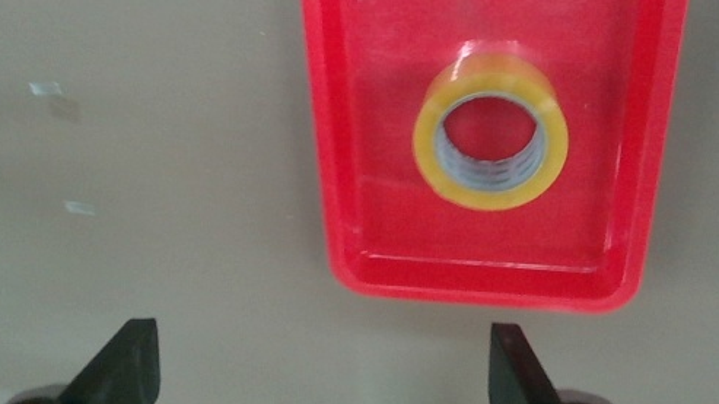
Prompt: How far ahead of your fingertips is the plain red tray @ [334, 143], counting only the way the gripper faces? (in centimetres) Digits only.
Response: 30.8

